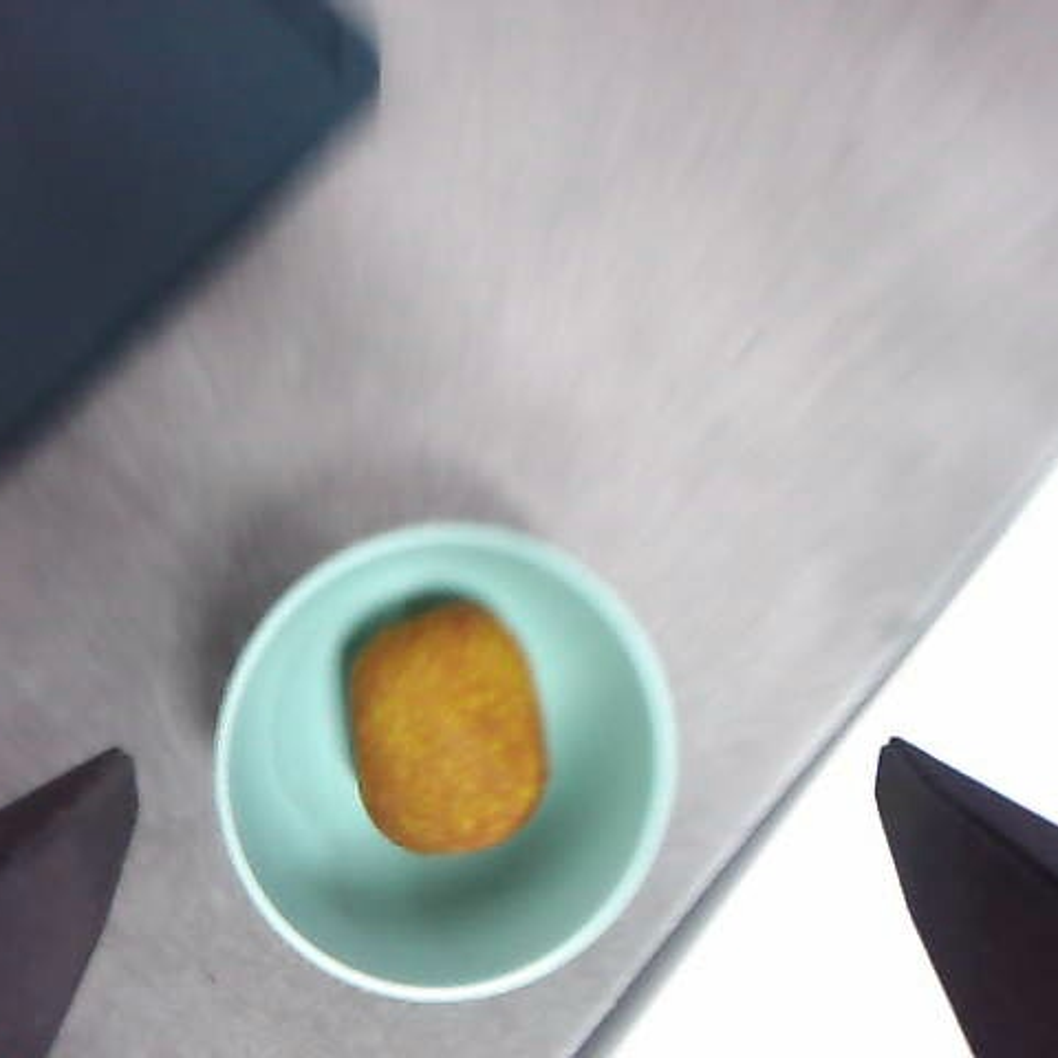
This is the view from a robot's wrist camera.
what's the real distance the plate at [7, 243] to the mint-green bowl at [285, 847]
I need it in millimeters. 210 mm
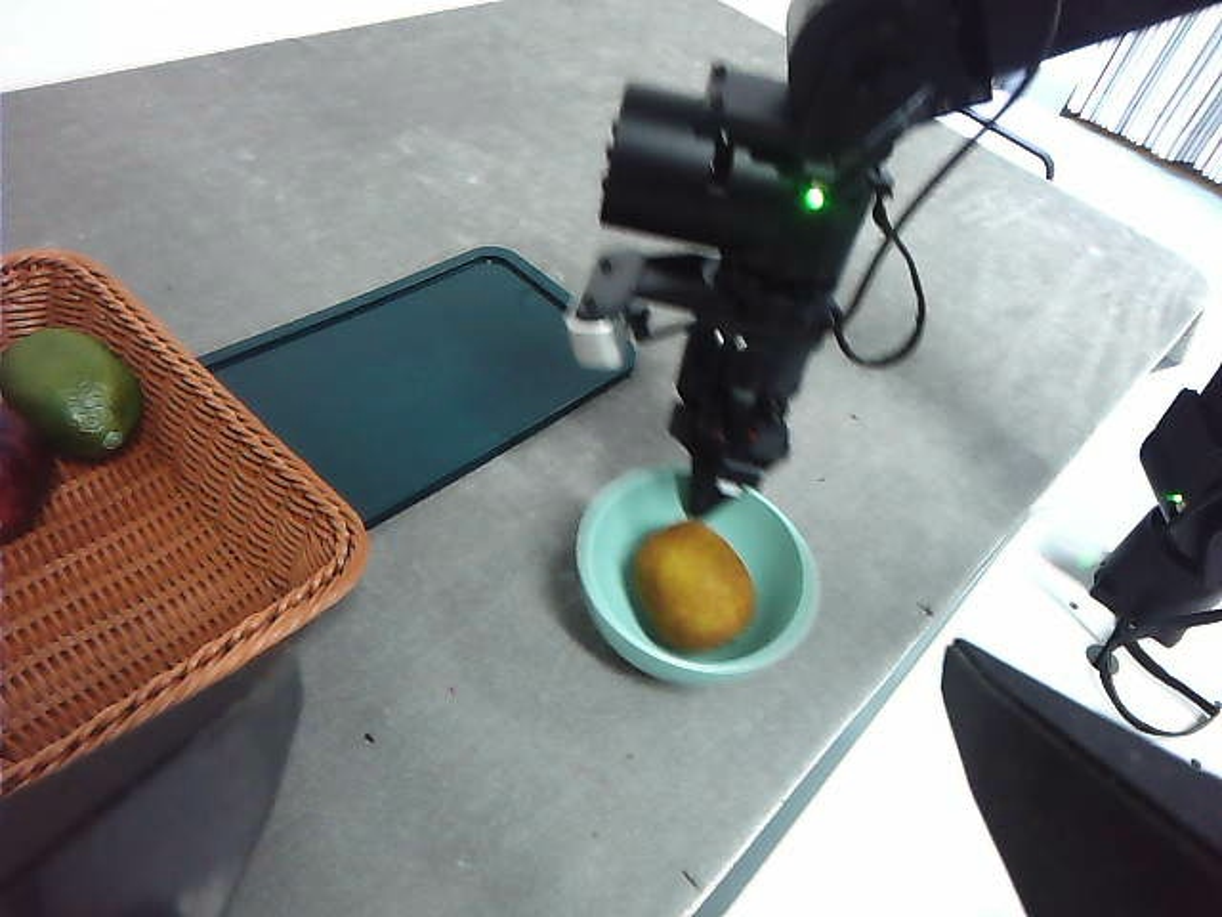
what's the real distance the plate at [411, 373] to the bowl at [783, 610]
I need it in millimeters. 281 mm
